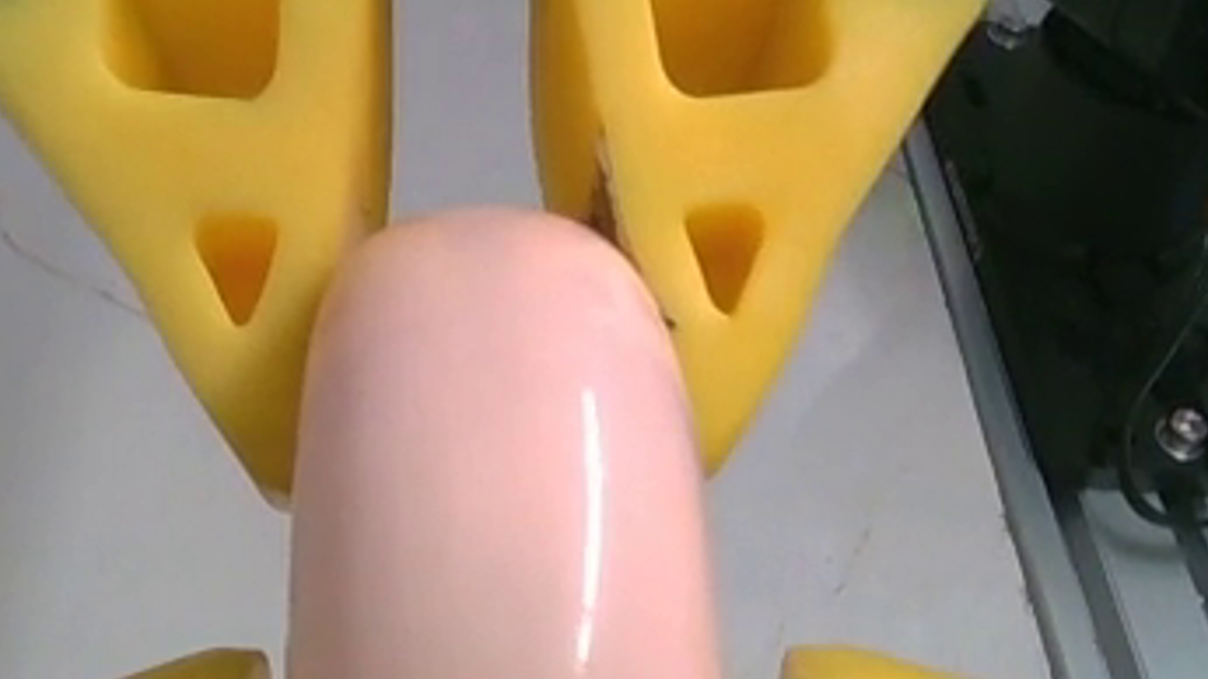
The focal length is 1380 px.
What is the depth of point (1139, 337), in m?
0.372
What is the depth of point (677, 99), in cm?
8.0
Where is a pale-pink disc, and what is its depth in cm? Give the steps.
Pixel: (505, 561)
Opposite edges: (288, 628), (716, 628)
Apparent span = 716 - 288 = 428 px
Real span ≈ 2.1 cm
Depth = focal length × real span / apparent span = 1380 × 2.1 / 428 = 6.8 cm
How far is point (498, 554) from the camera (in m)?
0.065
